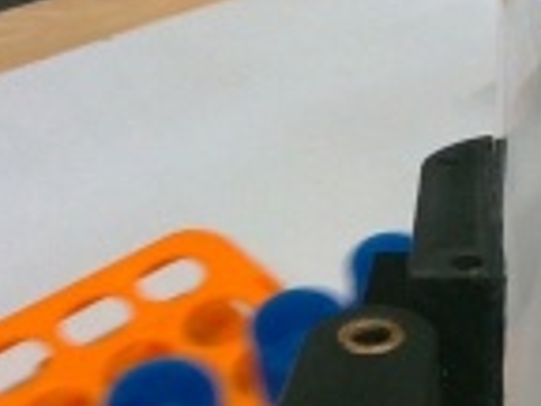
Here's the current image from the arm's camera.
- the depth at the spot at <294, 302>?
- 13.1 centimeters
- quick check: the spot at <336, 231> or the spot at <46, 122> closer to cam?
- the spot at <336, 231>
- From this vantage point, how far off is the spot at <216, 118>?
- 38.2 centimeters
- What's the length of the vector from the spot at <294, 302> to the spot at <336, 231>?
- 18.9 centimeters
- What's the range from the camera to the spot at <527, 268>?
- 8.2 centimeters
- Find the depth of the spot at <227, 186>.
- 34.5 centimeters
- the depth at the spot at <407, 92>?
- 38.8 centimeters
